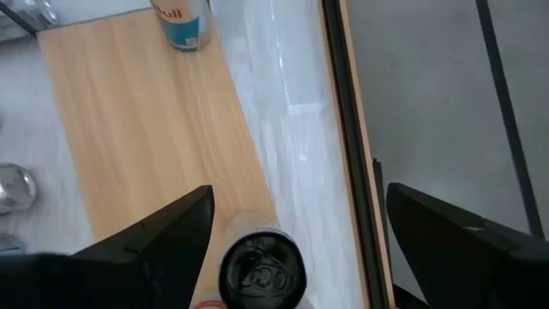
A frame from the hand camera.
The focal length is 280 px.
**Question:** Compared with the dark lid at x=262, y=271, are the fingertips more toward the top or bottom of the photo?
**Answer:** top

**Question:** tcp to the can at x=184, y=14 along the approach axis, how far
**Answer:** 7.5 inches

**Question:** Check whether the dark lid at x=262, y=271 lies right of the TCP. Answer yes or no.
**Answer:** no

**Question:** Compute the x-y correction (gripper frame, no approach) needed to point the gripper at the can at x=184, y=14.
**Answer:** 3.6 inches left; 3.4 inches up

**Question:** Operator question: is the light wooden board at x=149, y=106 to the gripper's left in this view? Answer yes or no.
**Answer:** yes

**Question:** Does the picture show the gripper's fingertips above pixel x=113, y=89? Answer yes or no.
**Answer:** no

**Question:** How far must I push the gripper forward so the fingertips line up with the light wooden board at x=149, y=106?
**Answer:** 8.9 inches

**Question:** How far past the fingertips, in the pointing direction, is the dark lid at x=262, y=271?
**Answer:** 1.3 inches

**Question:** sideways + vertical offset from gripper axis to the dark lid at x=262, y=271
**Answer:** 0.6 inches left; 2.6 inches down

